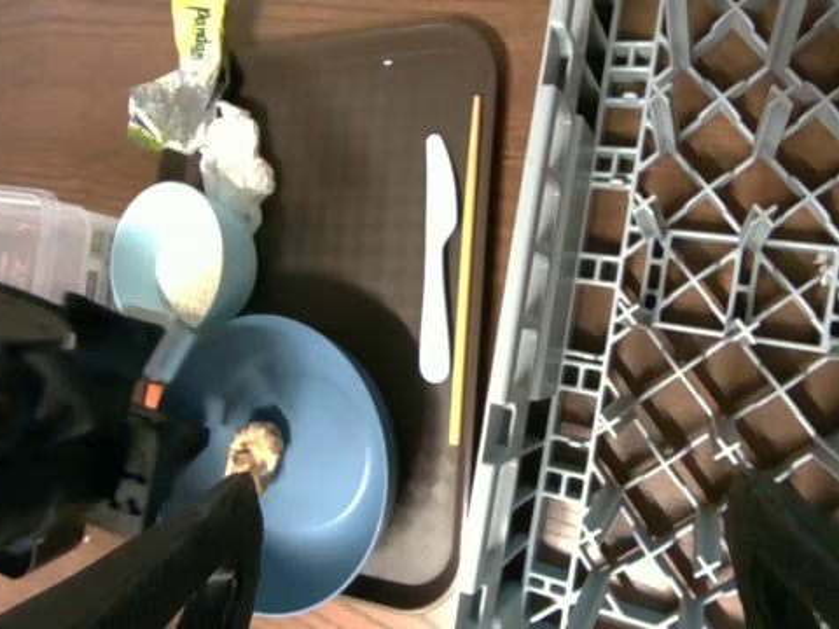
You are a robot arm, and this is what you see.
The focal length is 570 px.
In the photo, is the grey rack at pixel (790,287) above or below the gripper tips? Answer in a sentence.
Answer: The grey rack at pixel (790,287) appears above the gripper tips in the photo.
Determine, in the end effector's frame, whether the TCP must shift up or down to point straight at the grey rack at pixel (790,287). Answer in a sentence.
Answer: To aim directly at the grey rack at pixel (790,287), the end effector must shift, in its own frame, down.
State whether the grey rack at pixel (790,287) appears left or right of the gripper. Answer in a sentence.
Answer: The side of the gripper that the grey rack at pixel (790,287) is on is the right.
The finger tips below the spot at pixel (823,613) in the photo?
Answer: No.
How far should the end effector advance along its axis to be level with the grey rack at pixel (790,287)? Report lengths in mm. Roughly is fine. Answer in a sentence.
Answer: Projected onto the approach axis, the distance from the fingertips to the grey rack at pixel (790,287) comes to 216 millimeters.
